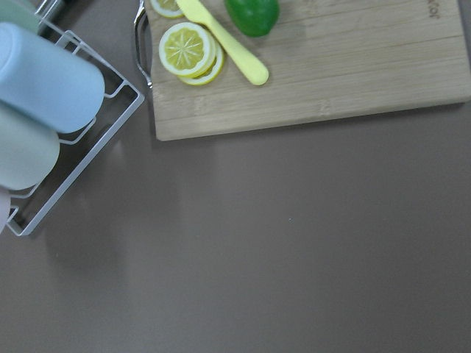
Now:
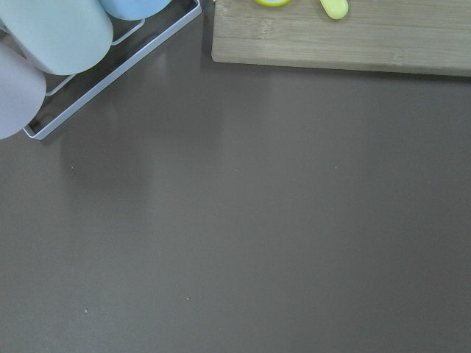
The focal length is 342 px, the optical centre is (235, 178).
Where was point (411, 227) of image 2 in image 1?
[370, 267]
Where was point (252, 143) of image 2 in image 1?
[207, 208]
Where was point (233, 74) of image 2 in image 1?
[180, 149]
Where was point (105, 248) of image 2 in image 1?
[94, 325]
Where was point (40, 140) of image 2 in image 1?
[27, 235]
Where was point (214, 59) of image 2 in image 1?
[161, 140]
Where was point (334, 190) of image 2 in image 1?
[289, 241]
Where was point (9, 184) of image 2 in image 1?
[8, 278]
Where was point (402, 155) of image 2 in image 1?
[348, 198]
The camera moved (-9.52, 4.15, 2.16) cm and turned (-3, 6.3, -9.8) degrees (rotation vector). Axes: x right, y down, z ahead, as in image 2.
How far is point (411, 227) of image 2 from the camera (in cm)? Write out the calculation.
Same point in image 1: (370, 267)
Lens distortion: small
With the camera's turn undone = (370, 267) rotated by (3, -6.3, 9.8) degrees = (312, 263)
Parallax in x = 312 - 411 = -99 px
Pixels from centre = 312 - 235 = 77 px
Depth = (focal length * move right - pixels from centre * move ahead) / parallax = (342 * (-9.52) - 77 * 2.16) / (-99) = (-3255.84 - 166.32) / (-99) = -3422.16 / (-99) = 34.6 cm
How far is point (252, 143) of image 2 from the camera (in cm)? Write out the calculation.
Same point in image 1: (207, 208)
Lens distortion: small
With the camera's turn undone = (207, 208) rotated by (3, -6.3, 9.8) degrees = (166, 182)
Parallax in x = 166 - 252 = -86 px
Pixels from centre = 166 - 235 = -69 px
Depth = (focal length * move right - pixels from centre * move ahead) / parallax = (342 * (-9.52) - (-69) * 2.16) / (-86) = (-3255.84 - (-149.04)) / (-86) = -3106.8 / (-86) = 36.1 cm
